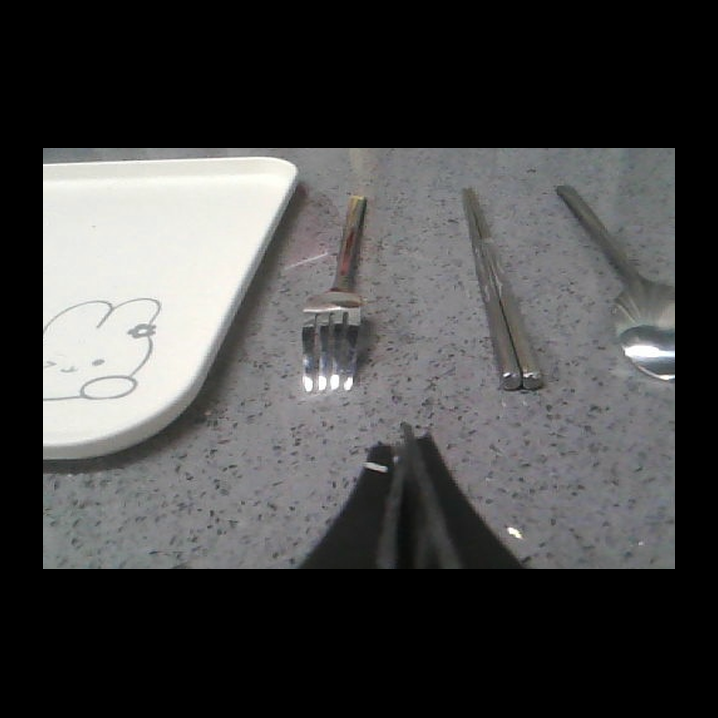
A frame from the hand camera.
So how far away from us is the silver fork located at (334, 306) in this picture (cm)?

23.0

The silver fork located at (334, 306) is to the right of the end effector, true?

no

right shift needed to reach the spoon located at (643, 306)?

yes

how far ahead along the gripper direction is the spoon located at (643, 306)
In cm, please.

13.1

